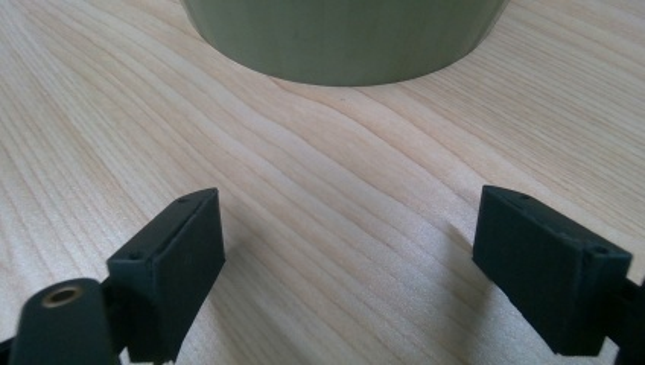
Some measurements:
What's the z-distance of the green bucket at (343, 38) from the camera? Roughly is fine.
about 10 centimetres
Compared with the surface at (84, 37), is the surface at (607, 168) farther from the camera? Write 1 for yes and 0 for no.
0
Compute the depth of the surface at (622, 244) in camera coordinates. Roughly is fine.
about 10 centimetres
So which is further, the surface at (96, 20) or the surface at (403, 279)?
the surface at (96, 20)
Let me know the depth of the surface at (277, 272). Roughly is fine.
about 10 centimetres
How far does the surface at (148, 55) lie from the point of view of this shot? Roughly is fine.
about 14 centimetres
